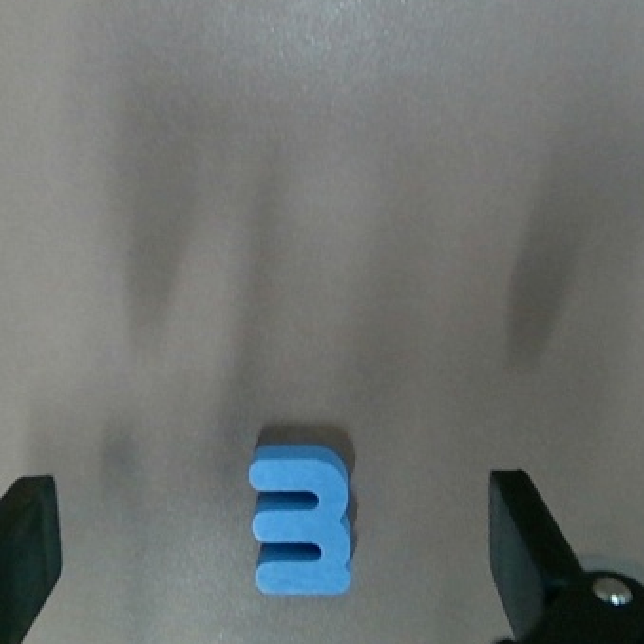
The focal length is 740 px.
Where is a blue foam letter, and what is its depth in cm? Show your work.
Position in the image: (301, 527)
Opposite edges: (297, 446), (303, 594)
Size in pixels = sqrt((303 - 297)^2 + (594 - 446)^2) = 148 px
Real size ≈ 3.8 cm
Distance = focal length * real size / size in pixels = 740 * 3.8 / 148 = 19.0 cm
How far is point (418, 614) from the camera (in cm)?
19.1
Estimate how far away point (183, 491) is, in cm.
18.9
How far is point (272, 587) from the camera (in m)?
0.182
